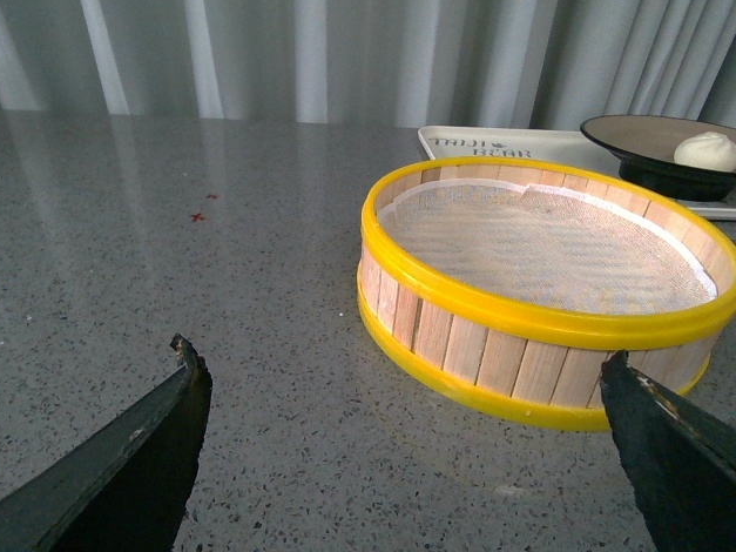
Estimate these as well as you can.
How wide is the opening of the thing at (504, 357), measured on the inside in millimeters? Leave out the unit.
216
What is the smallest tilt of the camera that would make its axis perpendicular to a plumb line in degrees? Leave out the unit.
32
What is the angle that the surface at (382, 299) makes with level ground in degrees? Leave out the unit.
88
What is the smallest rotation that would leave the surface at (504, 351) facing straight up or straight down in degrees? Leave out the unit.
88
